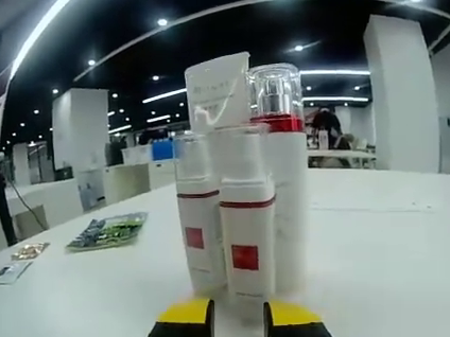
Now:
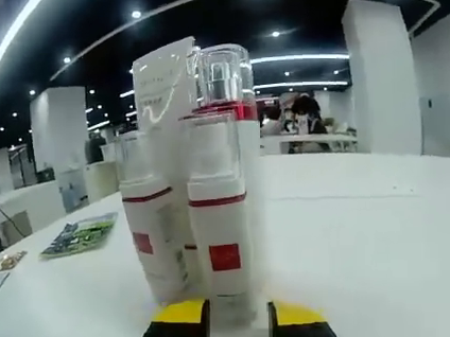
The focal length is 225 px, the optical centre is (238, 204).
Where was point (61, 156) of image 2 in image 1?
[80, 156]
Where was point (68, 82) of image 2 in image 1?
[92, 84]
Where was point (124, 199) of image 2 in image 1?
[179, 195]
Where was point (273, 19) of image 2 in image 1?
[296, 33]
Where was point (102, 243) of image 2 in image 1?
[132, 240]
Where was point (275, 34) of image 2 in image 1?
[298, 48]
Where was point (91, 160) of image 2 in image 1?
[111, 162]
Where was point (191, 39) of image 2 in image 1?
[246, 55]
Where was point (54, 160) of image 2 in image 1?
[74, 159]
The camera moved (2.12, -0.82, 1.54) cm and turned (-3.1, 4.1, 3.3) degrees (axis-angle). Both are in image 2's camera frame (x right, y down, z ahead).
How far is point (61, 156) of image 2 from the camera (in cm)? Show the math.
In image 1: (80, 156)
Lens distortion: too large to triangulate
Depth ≈ 332.9 cm
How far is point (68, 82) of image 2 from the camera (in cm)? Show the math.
In image 1: (92, 84)
Lens distortion: too large to triangulate
Depth ≈ 322.4 cm
